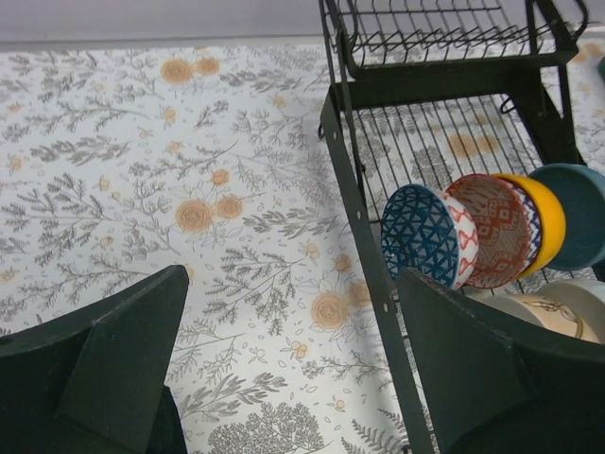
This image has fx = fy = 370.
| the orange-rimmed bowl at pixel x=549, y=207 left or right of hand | right |
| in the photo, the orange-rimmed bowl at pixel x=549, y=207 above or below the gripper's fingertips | above |
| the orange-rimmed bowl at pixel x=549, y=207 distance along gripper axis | 15.5 cm |
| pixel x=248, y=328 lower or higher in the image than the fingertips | lower |
